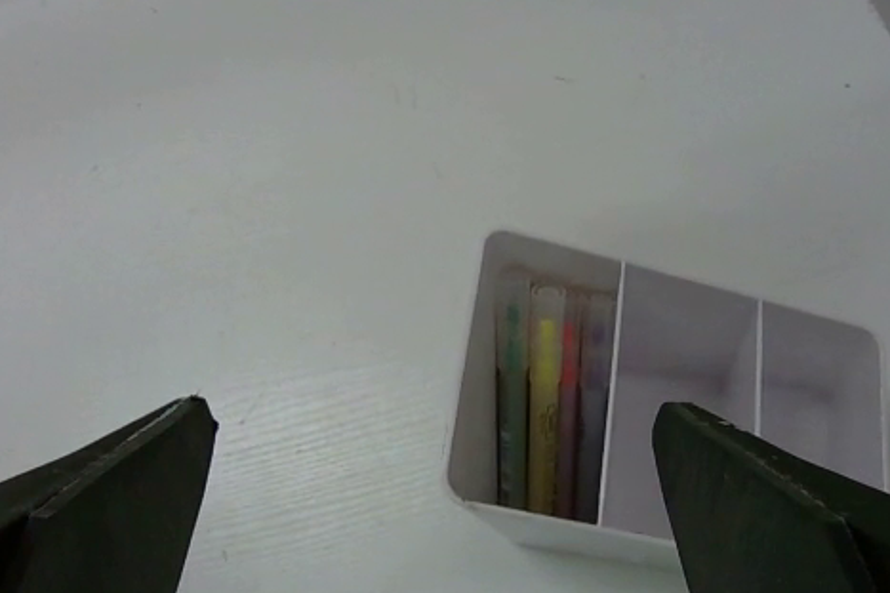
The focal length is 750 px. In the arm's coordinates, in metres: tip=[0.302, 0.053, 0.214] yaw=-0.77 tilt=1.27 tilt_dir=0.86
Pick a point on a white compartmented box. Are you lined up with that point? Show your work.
White compartmented box: pixel (791, 376)
Where the gripper would land, going straight down: (509, 519)
Error right in the picture ≈ 0.122 m
Error up in the picture ≈ 0.062 m
Picture right, in the arm's axes = (cos(yaw), sin(yaw)) = (cos(-0.77), sin(-0.77)) = (0.718, -0.696)
Picture up, in the arm's axes = (-sin(yaw), cos(yaw)) = (0.696, 0.718)
Move = error right × picture right + error up × picture up = 0.122 × (0.718, -0.696) + 0.062 × (0.696, 0.718) = (0.131, -0.040) m
Goal = tip + move = (0.302, 0.053) + (0.131, -0.040) = (0.433, 0.013) m
Length of the move = √(0.131² + (-0.040)²) = 0.137 m
Lined up (within 0.02 m)? 0.137 ≥ 0.02, so no
